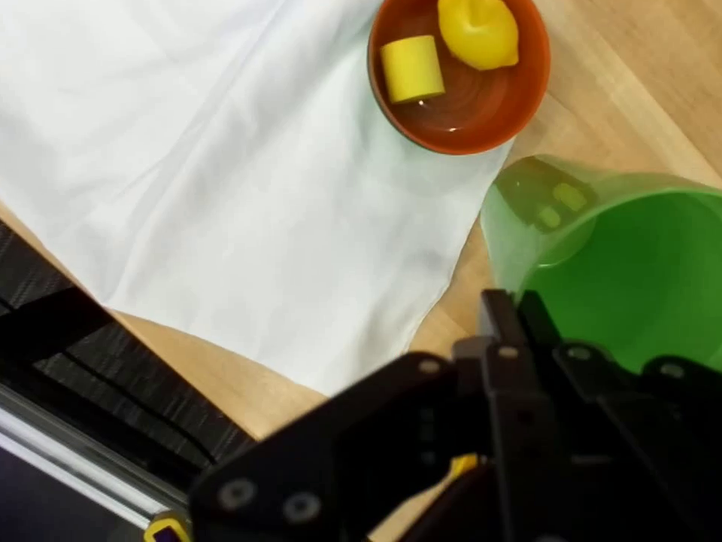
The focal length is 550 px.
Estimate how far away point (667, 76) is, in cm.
44.3
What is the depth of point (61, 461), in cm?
40.2
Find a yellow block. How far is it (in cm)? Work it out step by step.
Position in the image: (410, 57)
Opposite edges: (405, 38), (418, 99)
Apparent size = sqrt((418 - 405)^2 + (99 - 38)^2) = 62 px
Actual size ≈ 3.9 cm
Distance from the camera = focal length * actual size / apparent size = 550 * 3.9 / 62 = 34.6 cm
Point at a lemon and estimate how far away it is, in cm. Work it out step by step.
Position in the image: (477, 21)
Opposite edges: (441, 35), (517, 35)
Apparent size = 517 - 441 = 76 px
Actual size ≈ 5.2 cm
Distance from the camera = focal length * actual size / apparent size = 550 * 5.2 / 76 = 37.6 cm
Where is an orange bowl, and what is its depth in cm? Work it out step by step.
Position in the image: (460, 123)
Opposite edges: (369, 77), (547, 77)
Apparent size = 547 - 369 = 178 px
Actual size ≈ 12.3 cm
Distance from the camera = focal length * actual size / apparent size = 550 * 12.3 / 178 = 38.0 cm
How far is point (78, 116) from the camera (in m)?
0.394
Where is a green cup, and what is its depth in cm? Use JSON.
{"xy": [664, 268], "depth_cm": 23.1}
